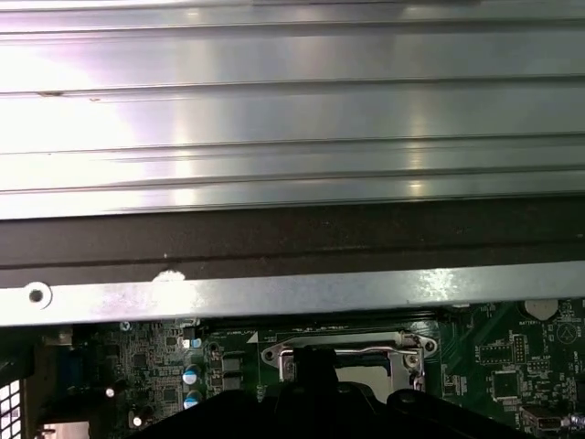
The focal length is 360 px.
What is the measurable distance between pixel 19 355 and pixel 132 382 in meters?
0.060

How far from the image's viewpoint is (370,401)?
0.110m

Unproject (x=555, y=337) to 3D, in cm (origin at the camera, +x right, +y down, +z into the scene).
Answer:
(15.8, 6.8, 21.4)

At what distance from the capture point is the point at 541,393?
0.213 meters

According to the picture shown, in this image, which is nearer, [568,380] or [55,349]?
[55,349]

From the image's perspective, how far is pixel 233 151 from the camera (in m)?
0.233

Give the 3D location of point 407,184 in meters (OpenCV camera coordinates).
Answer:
(0.075, -0.026, 0.235)

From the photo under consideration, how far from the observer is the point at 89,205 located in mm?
228

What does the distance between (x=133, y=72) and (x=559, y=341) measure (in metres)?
0.310

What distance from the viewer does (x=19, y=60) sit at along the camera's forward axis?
0.737 feet

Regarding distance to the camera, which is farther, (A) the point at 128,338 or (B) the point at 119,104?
(B) the point at 119,104

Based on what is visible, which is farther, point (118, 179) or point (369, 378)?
point (118, 179)

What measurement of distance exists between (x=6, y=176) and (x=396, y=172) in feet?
0.817

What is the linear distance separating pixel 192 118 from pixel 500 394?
253mm

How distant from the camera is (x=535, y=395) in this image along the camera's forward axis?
0.213 metres

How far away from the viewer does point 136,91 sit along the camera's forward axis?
0.747ft

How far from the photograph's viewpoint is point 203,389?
207 mm

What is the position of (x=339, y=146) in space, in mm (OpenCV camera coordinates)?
(31, -50, 235)

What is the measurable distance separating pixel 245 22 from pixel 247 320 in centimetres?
18.4

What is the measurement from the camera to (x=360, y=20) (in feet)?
0.755

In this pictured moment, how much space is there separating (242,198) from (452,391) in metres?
0.173
